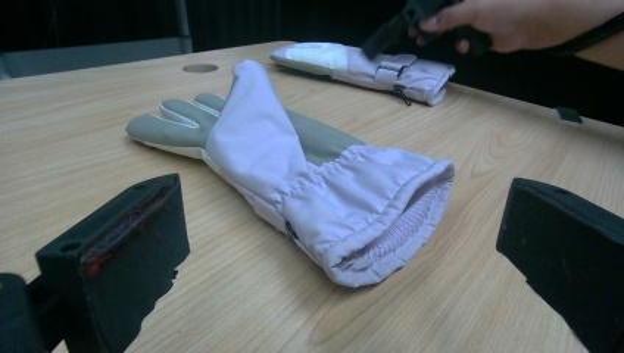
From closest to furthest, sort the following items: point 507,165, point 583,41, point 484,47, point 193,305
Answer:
1. point 193,305
2. point 507,165
3. point 583,41
4. point 484,47

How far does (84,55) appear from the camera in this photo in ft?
3.393

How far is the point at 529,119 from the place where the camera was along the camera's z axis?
0.357 meters

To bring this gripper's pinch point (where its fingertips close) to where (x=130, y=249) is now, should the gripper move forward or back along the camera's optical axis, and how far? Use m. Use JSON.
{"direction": "back", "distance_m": 0.047}

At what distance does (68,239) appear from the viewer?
0.194 ft

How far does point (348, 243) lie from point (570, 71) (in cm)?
43.7

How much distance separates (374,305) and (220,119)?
154 mm

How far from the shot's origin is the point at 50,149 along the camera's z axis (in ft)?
0.821

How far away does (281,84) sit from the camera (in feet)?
1.365

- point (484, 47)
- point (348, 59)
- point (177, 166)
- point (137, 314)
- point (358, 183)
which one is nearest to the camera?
point (137, 314)

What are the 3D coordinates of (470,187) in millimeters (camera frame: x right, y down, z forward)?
(118, 8, 238)

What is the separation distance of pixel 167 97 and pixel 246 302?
28.8 centimetres

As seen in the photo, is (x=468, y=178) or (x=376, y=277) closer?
(x=376, y=277)

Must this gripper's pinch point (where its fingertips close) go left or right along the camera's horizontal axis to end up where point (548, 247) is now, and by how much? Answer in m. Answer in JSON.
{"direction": "right", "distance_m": 0.045}

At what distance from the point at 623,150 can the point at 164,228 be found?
15.74 inches

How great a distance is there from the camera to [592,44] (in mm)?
300

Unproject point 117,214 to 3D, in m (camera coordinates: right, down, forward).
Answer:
(-0.042, 0.008, 0.068)

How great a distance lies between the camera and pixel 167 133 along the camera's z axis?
243 mm

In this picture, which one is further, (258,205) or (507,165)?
(507,165)

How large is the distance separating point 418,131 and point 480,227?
13.9 centimetres

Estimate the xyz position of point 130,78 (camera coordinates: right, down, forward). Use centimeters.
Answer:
(-23.4, -12.6, 40.7)

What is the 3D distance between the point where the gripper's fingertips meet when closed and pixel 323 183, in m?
0.066

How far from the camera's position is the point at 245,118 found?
0.218m

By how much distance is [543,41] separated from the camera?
1.057 ft

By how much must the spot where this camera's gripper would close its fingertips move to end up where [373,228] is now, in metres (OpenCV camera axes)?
(0.019, 0.017, 0.036)

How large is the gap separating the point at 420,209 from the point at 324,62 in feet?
0.959

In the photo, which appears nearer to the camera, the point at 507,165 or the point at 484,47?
the point at 507,165
